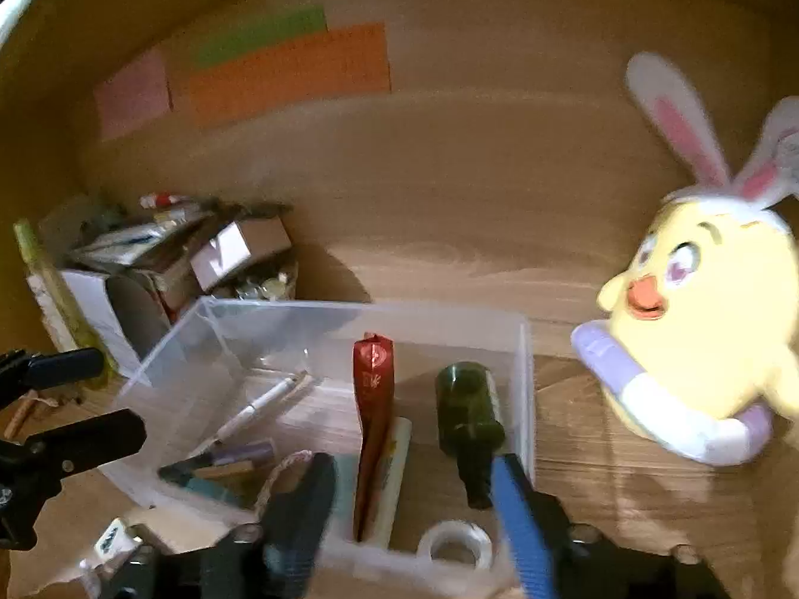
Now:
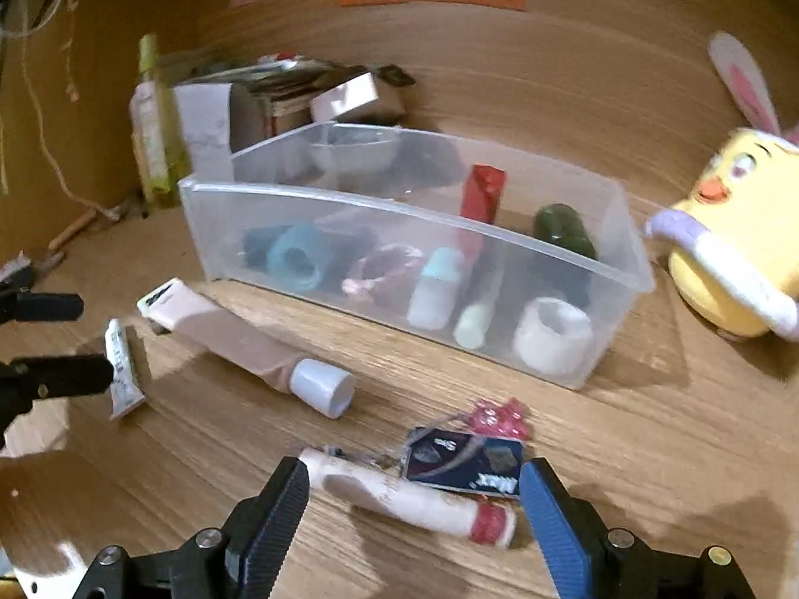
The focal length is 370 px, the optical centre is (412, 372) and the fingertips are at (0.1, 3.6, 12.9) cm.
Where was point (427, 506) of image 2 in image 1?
out of view
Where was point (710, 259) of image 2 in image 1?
[637, 414]
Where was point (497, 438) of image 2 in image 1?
out of view
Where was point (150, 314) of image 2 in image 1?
[107, 558]
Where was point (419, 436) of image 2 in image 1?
out of view
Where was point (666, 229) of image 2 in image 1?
[589, 365]
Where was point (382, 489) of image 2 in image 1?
out of view
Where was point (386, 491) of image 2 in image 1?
out of view
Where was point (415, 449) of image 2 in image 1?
out of view
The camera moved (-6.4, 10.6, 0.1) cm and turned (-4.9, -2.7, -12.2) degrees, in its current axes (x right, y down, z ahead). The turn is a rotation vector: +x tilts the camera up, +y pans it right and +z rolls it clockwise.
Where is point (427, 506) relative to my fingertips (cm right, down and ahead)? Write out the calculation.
In image 1: out of view, so can't triangulate
Depth by eye ≈ 12.4 cm
Right of the camera ≈ 0.5 cm
Down from the camera ≈ 4.7 cm
From the fingertips = (right, down, depth) − fingertips = (0.5, 4.7, 12.4) − (0.1, 3.6, 12.9) = (0.4, 1.1, -0.5) cm
If I closed now, would that point be between the fingertips? yes
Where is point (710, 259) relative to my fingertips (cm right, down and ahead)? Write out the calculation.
In image 1: (637, 414)
Lens distortion: too large to triangulate
Depth by eye ≈ 17.0 cm
Right of the camera ≈ 19.0 cm
Down from the camera ≈ -7.2 cm
From the fingertips = (right, down, depth) − fingertips = (19.0, -7.2, 17.0) − (0.1, 3.6, 12.9) = (18.9, -10.8, 4.1) cm
If I closed now, would that point be between the fingertips? no
